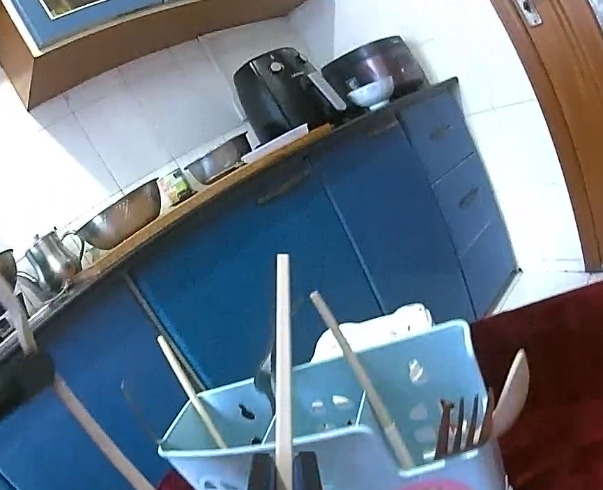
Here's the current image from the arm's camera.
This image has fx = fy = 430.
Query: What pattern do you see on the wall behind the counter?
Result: White tiles with thin grout lines
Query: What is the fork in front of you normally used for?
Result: It is normally used for picking up and eating food.
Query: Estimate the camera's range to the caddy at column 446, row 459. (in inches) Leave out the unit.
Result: 6.7
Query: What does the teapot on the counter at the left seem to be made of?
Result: It seems to be made of shiny metal, probably stainless steel.
